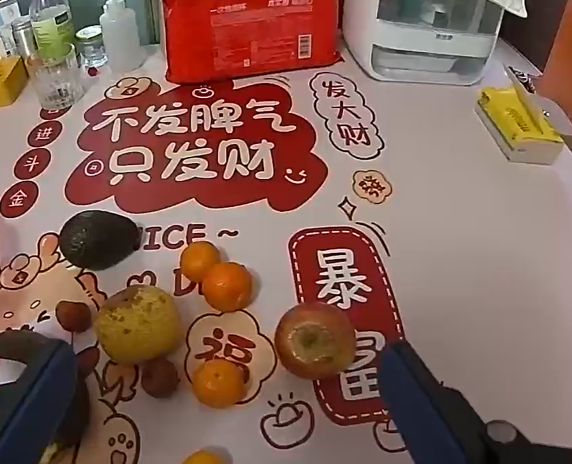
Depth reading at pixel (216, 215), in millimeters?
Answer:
450 mm.
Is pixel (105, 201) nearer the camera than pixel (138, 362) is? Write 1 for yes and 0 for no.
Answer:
0
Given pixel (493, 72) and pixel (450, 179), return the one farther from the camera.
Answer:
Pixel (493, 72).
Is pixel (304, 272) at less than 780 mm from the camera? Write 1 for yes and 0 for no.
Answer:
1
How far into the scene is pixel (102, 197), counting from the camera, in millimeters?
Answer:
455 mm.
